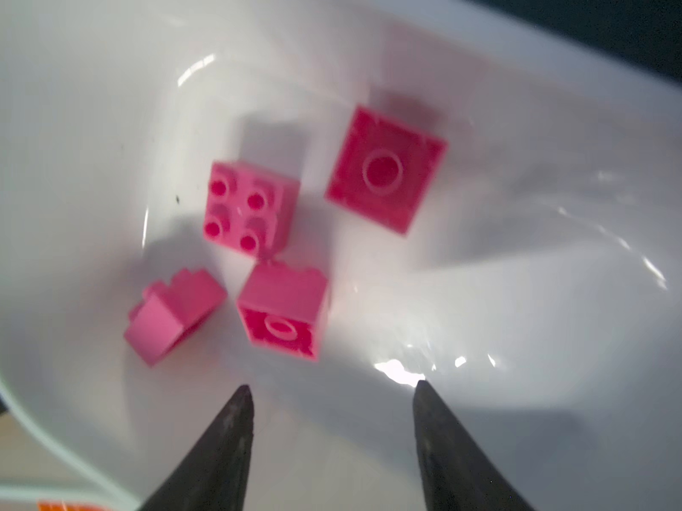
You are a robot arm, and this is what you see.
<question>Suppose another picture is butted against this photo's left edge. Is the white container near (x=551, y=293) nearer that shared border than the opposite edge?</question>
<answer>No</answer>
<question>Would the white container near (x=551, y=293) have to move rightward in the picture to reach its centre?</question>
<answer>No</answer>
